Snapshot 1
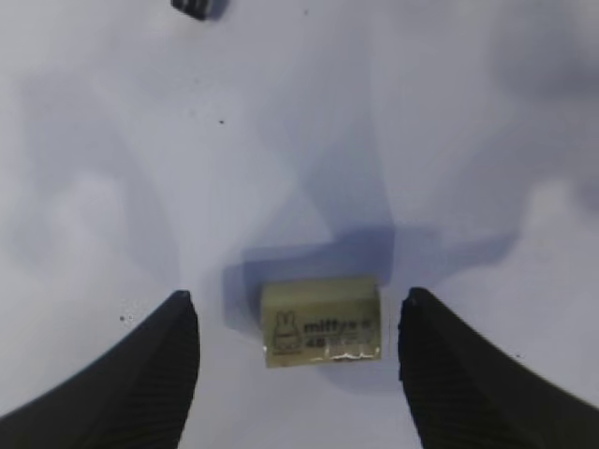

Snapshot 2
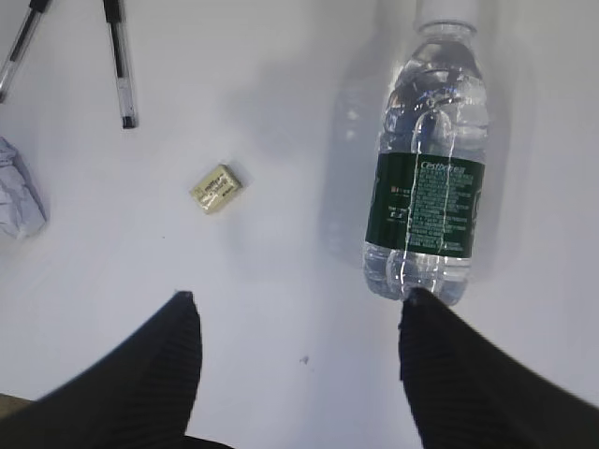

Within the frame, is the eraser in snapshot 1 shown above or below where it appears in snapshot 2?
Below.
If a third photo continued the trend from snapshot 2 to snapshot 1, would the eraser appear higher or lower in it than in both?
Lower.
